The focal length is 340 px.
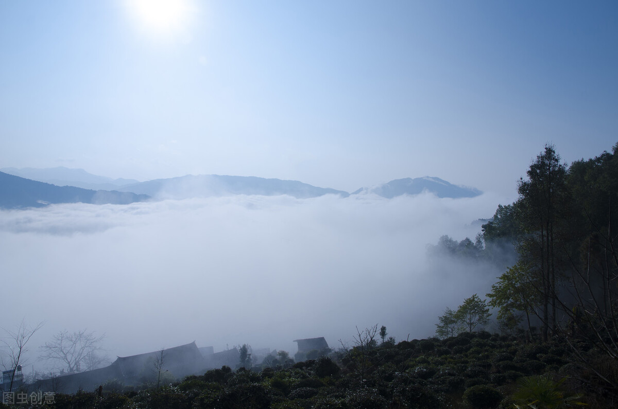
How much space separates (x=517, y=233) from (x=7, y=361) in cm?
8604

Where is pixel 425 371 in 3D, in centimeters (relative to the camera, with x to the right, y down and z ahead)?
(565, 811, 1638)

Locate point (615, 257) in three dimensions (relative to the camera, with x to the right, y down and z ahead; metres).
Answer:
(4.89, 0.85, 5.40)

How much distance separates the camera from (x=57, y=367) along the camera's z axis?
51.9 meters

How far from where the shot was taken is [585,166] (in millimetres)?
38469

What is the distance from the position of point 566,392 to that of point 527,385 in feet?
2.79

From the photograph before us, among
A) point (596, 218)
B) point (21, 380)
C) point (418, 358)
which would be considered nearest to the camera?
point (418, 358)

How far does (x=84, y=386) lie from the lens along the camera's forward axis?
34.5 metres

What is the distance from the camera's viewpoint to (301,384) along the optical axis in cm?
1555

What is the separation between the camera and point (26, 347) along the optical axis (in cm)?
5400

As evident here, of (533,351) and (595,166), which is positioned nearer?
(533,351)

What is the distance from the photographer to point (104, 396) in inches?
544

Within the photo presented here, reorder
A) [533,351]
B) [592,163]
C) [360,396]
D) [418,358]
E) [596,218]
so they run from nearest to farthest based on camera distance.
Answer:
[360,396]
[533,351]
[418,358]
[596,218]
[592,163]

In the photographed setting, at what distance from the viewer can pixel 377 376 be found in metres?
14.7

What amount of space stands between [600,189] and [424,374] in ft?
94.2

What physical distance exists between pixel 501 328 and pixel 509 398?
67.7 feet

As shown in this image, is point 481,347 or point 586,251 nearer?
point 481,347

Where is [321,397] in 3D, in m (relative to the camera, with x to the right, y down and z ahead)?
(0.46, 7.10, 12.42)

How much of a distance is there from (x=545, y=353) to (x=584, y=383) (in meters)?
10.2

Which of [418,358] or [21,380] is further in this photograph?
[21,380]

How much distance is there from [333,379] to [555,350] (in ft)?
35.1

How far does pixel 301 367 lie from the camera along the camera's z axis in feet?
66.3

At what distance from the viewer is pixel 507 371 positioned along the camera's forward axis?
47.7 ft
